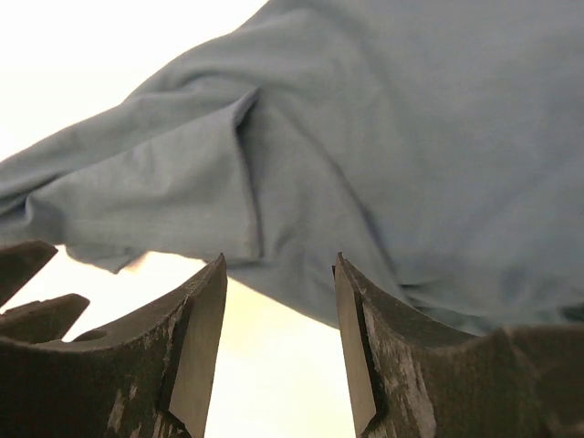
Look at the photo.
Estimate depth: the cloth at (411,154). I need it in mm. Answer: 225
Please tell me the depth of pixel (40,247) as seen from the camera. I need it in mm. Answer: 222
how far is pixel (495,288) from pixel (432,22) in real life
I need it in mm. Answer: 163
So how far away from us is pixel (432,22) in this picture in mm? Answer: 213
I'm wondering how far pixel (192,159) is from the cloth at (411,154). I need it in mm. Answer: 157
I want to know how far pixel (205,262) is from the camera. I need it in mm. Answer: 299
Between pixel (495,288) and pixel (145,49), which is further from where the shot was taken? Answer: pixel (145,49)
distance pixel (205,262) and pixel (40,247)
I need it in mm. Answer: 116
